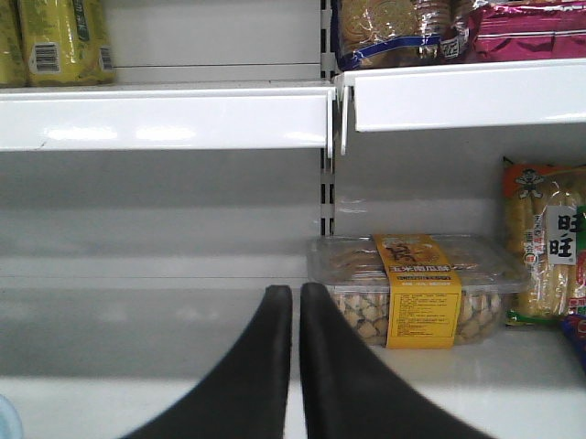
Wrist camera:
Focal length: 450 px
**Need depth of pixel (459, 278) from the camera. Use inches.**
18.8 inches

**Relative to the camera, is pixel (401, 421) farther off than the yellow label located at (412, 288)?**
No

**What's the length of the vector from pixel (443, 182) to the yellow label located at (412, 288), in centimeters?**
19.1 centimeters

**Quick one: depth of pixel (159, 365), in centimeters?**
50.5 centimeters

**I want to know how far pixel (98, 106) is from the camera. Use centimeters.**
25.1 centimeters

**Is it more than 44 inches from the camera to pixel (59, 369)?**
No

